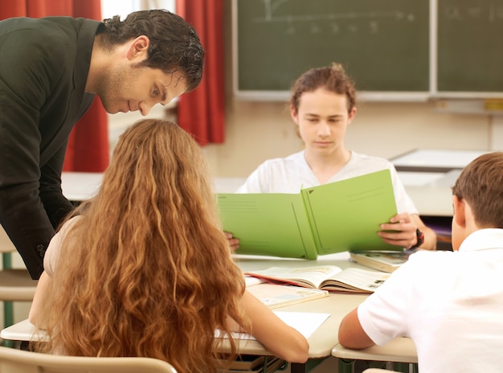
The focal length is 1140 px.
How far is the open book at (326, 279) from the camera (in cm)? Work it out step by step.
Edges: (245, 272), (381, 285)
Real size ≈ 35.3 cm
Apparent size = √((381 - 245)² + (285 - 272)²) = 137 px
Distance = focal length · real size / apparent size = 1140 · 35.3 / 137 = 293.7 cm
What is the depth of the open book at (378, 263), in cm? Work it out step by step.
Edges: (350, 252), (415, 252)
Real size ≈ 17.8 cm
Apparent size = 415 - 350 = 65 px
Distance = focal length · real size / apparent size = 1140 · 17.8 / 65 = 312.2 cm
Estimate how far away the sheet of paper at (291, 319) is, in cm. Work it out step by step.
Edges: (215, 329), (317, 328)
Real size ≈ 23.5 cm
Apparent size = √((317 - 215)² + (329 - 328)²) = 102 px
Distance = focal length · real size / apparent size = 1140 · 23.5 / 102 = 262.6 cm
